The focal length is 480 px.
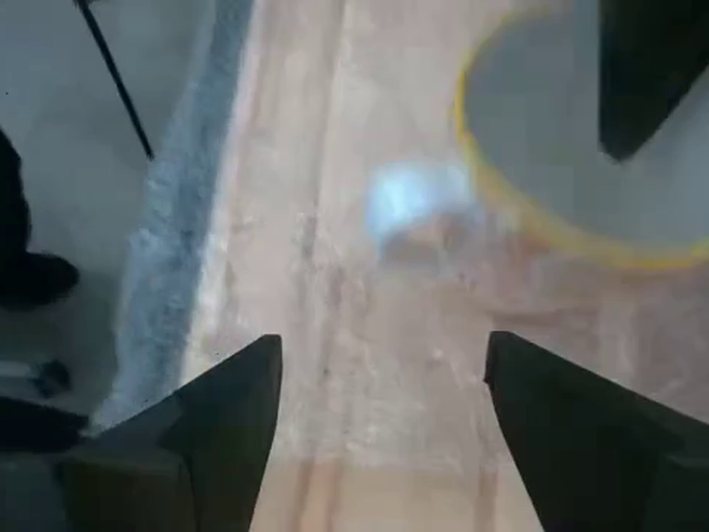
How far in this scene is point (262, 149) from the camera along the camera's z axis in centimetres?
24.2

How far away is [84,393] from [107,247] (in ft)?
0.99

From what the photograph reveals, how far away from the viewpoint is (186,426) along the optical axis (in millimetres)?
62

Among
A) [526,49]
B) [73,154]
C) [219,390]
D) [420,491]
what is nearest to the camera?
[219,390]

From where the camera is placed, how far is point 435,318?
21.5 centimetres

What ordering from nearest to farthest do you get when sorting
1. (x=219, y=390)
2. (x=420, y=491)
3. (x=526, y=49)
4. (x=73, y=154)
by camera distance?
(x=219, y=390), (x=526, y=49), (x=420, y=491), (x=73, y=154)

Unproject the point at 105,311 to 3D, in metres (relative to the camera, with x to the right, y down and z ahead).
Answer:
(-0.510, 0.092, 0.957)

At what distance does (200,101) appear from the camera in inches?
9.83

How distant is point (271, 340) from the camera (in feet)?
0.33

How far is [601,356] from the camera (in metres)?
0.21

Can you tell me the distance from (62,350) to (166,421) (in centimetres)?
105.1

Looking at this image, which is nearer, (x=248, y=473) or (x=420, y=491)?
(x=248, y=473)

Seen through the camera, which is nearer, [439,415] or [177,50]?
[439,415]

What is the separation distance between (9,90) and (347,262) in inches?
51.00

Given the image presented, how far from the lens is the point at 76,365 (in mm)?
929

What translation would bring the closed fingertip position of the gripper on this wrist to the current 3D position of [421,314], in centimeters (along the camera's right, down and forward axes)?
(2.3, 0.3, 10.7)

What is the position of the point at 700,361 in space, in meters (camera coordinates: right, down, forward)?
(0.148, 0.041, 0.207)

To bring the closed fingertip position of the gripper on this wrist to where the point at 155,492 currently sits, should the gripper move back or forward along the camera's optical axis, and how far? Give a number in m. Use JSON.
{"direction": "back", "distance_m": 0.062}

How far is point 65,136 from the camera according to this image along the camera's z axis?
3.533 feet

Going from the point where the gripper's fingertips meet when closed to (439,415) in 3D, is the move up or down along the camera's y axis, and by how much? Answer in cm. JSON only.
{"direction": "down", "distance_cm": 4.5}

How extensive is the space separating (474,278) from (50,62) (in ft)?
4.32

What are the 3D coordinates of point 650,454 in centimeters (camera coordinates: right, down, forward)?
(3.6, 2.3, 5.9)

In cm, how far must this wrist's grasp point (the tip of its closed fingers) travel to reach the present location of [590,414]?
4.8

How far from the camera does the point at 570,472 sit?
0.249 ft

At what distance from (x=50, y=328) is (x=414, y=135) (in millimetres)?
981

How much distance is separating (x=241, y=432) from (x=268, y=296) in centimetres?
14.9
